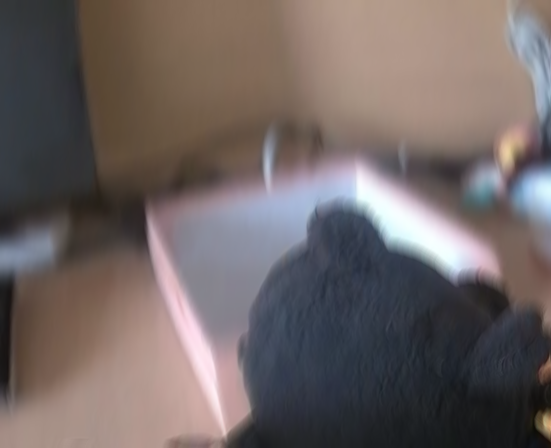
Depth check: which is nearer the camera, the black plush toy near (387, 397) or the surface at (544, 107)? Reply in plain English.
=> Between the black plush toy near (387, 397) and the surface at (544, 107), the lens is nearest to the black plush toy near (387, 397).
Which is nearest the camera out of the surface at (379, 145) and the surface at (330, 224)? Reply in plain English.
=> The surface at (379, 145) and the surface at (330, 224) differ in depth, and the closer of them is the surface at (330, 224).
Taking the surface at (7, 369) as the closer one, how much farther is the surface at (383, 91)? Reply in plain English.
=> The difference in camera distance, the surface at (383, 91) minus the surface at (7, 369), is 22.8 centimetres.
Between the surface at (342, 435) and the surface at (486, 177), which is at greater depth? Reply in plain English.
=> Measured from the camera, the farther of the surface at (342, 435) and the surface at (486, 177) is the surface at (486, 177).
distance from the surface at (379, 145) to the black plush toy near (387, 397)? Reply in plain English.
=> The direct distance between the surface at (379, 145) and the black plush toy near (387, 397) works out to 52.4 centimetres.
